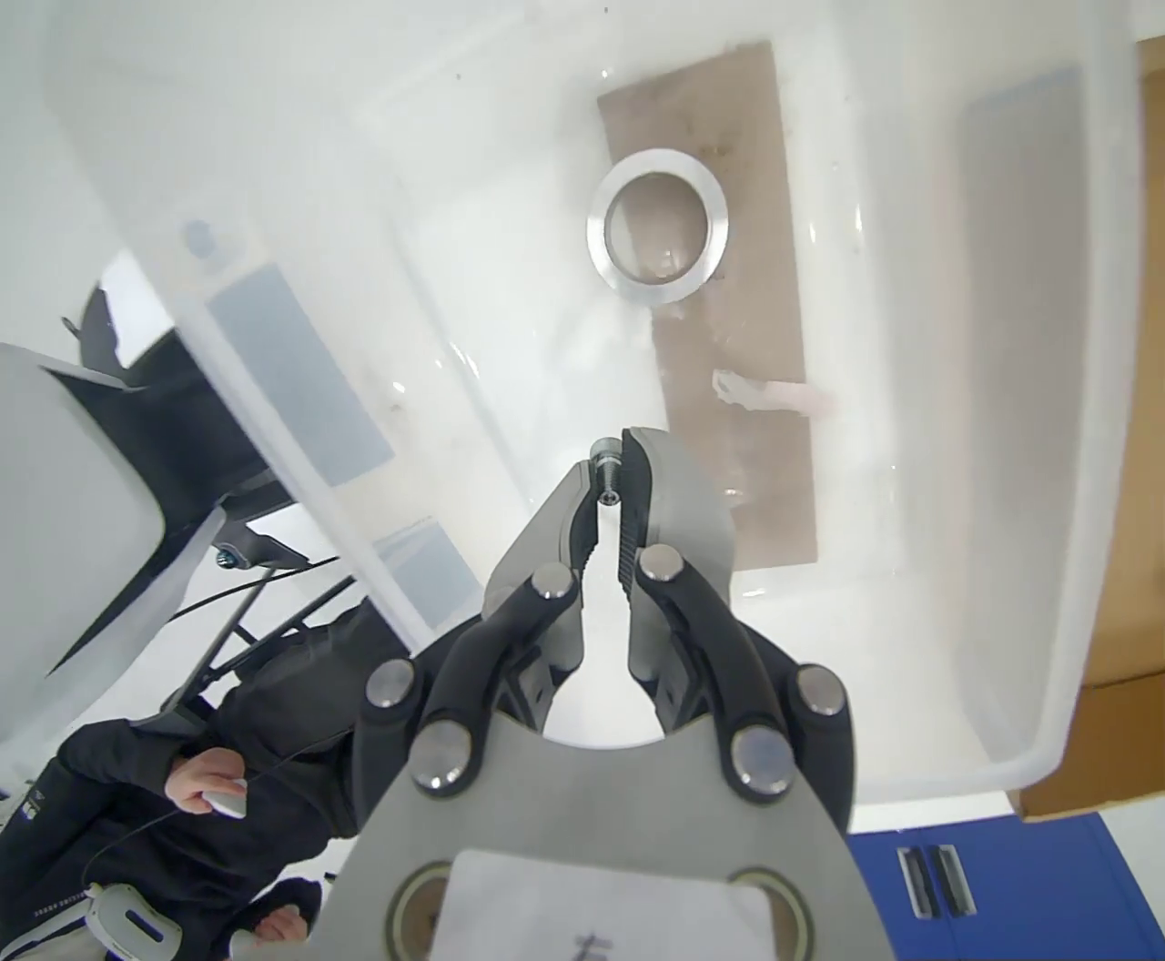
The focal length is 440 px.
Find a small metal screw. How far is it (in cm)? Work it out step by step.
Pixel: (608, 449)
Endpoints: (605, 438), (605, 505)
Size in the image = 505 − 438 = 67 px
Physical size ≈ 2.0 cm
Distance = focal length × physical size ÷ size in the image = 440 × 2.0 ÷ 67 = 13.1 cm
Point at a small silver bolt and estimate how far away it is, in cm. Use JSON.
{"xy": [439, 755], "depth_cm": 5.6}
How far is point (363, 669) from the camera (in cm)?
71.7
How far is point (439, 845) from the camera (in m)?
0.049
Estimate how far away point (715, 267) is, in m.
0.162
